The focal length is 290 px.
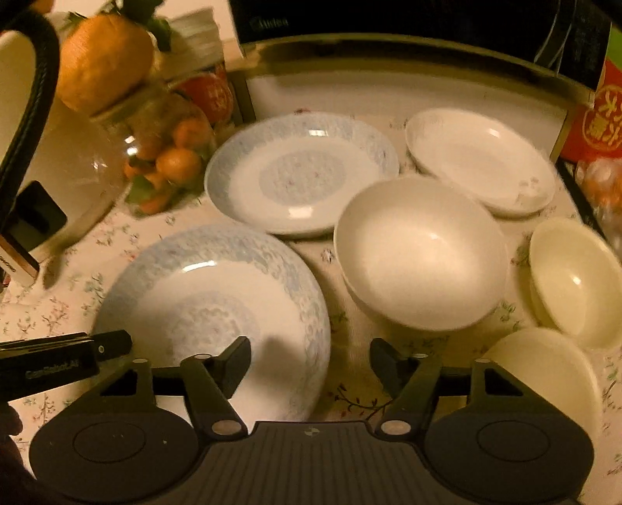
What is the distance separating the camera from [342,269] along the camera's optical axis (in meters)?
0.163

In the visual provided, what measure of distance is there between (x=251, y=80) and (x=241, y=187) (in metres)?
0.178

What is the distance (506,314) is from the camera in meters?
0.180

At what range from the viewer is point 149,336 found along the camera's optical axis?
0.629 feet

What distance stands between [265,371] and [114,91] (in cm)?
25.4

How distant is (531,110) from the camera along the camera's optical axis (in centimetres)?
26.9

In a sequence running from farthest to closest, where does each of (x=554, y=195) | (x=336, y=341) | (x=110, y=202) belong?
(x=110, y=202) → (x=554, y=195) → (x=336, y=341)

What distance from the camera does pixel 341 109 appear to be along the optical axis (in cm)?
34.1

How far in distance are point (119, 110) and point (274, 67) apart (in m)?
0.209

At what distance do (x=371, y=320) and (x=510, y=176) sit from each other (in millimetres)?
243

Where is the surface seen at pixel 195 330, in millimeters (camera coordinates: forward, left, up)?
(198, 87, -42)

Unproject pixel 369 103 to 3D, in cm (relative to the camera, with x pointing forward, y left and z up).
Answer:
(32.7, -7.5, 22.4)

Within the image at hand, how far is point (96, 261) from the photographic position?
241 mm

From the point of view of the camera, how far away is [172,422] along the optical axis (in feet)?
0.172

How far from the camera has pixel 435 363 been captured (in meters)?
0.086

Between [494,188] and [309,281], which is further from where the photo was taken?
[494,188]

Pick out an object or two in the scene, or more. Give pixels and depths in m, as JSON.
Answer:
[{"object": "jar", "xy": [163, 155], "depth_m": 0.247}]
